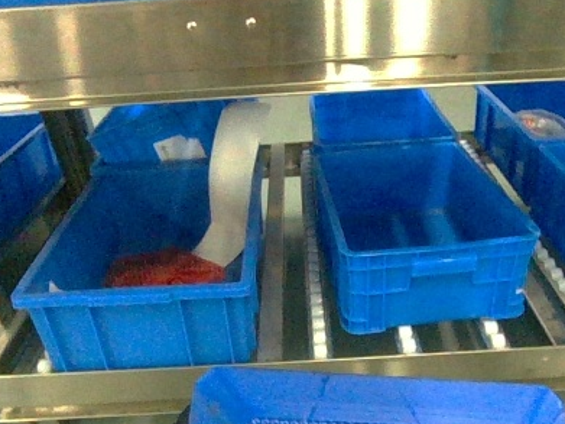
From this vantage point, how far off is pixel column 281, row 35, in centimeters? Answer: 60cm.
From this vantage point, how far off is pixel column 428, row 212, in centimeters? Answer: 134cm.
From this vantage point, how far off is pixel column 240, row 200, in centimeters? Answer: 124cm.
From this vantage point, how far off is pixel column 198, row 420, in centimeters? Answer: 7cm.
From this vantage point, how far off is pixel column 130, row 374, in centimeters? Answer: 92cm.
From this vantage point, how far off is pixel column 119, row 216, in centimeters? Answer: 130cm.
